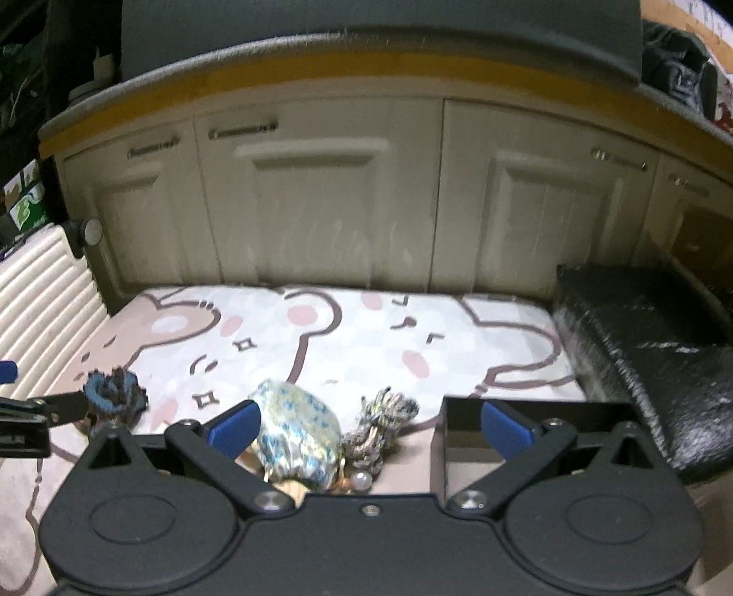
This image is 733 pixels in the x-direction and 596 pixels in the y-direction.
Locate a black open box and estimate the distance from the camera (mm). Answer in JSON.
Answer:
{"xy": [467, 440], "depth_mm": 292}

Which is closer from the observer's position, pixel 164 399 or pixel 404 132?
pixel 164 399

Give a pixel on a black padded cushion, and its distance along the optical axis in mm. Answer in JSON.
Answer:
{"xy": [650, 361], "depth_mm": 281}

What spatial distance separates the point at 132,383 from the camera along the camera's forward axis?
0.307 m

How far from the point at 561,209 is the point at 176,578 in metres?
0.530

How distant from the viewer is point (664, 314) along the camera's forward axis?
0.335 metres

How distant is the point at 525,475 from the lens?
6.2 cm

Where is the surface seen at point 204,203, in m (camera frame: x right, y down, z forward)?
(-0.265, -0.180, 0.466)

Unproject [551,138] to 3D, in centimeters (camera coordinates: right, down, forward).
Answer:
(23.6, -24.0, 36.3)

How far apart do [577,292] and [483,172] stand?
20.4 cm

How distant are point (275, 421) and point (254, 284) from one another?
1.112 ft

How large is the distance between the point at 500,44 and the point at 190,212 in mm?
502

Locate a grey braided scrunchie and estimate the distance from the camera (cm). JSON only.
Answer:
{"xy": [380, 426], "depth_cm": 27.9}

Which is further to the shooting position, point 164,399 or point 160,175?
point 160,175

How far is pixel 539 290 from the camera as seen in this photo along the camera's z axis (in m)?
0.505

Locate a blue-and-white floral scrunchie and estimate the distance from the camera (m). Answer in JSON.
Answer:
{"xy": [298, 435], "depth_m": 0.248}

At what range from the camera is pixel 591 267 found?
1.462 feet

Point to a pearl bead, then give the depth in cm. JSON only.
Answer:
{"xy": [360, 481], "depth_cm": 25.9}

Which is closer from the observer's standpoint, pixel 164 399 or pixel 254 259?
pixel 164 399

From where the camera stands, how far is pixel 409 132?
1.272 feet

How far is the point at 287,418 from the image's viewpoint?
10.16 inches

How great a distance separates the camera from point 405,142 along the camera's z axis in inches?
15.63
